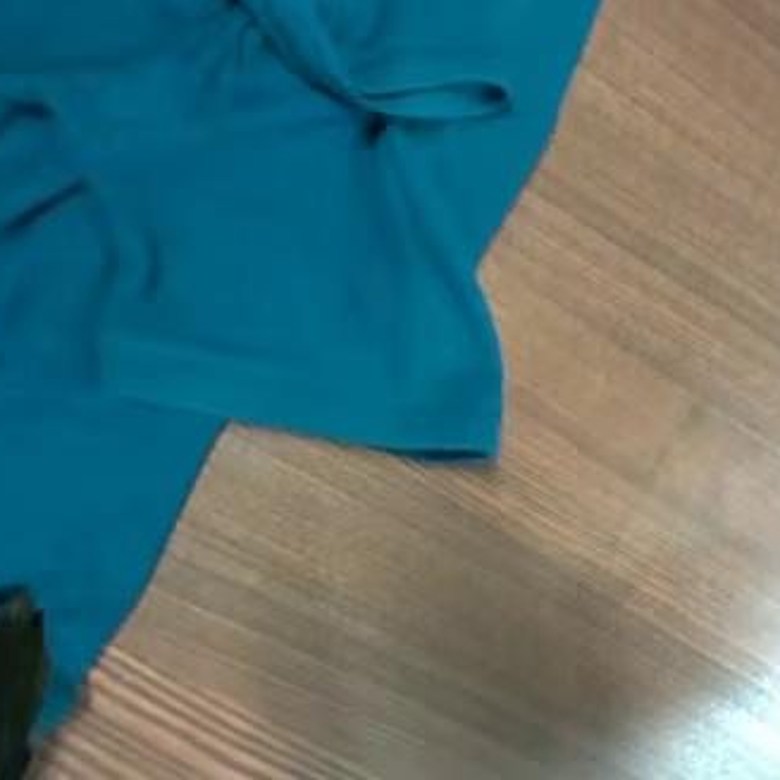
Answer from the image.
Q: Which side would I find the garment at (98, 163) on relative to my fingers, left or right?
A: My answer: left.
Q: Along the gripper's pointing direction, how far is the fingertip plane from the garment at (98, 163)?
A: Estimated 8.6in.
